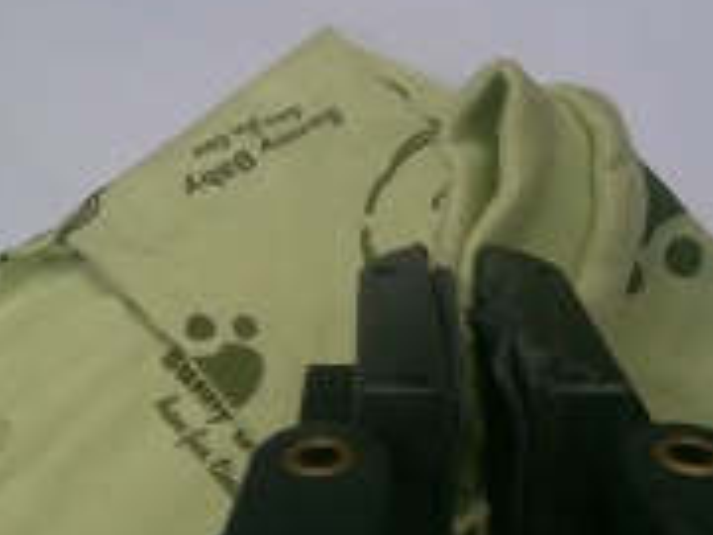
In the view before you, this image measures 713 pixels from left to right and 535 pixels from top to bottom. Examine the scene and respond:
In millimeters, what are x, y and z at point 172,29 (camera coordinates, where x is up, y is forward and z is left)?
(81, 292, 62)

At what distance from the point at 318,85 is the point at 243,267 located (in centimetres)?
6.6

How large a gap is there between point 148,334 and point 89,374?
18mm

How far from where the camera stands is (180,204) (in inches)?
9.37

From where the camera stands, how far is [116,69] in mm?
286

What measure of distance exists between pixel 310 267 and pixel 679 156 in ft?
0.353

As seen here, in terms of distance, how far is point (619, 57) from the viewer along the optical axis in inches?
10.22

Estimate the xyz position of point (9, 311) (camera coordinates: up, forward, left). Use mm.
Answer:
(-12, 238, 95)

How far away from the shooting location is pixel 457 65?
0.266 m

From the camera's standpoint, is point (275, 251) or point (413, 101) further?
point (413, 101)

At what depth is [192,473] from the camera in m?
0.209

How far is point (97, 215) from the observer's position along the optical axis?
0.240 meters

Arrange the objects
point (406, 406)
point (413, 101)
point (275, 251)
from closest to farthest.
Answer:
point (406, 406)
point (275, 251)
point (413, 101)

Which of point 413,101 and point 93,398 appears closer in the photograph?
point 93,398

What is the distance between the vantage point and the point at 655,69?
256 millimetres

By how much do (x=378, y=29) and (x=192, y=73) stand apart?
6.2 cm

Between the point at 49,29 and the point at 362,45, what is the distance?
0.112 meters

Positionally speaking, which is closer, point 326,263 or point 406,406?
point 406,406

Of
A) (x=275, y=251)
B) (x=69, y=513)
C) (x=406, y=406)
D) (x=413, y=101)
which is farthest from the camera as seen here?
(x=413, y=101)

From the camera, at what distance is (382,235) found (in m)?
0.226

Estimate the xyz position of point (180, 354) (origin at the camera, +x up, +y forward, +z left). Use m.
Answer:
(-0.023, 0.225, 0.045)

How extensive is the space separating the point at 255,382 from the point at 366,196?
0.058 metres

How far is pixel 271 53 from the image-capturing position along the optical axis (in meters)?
0.280
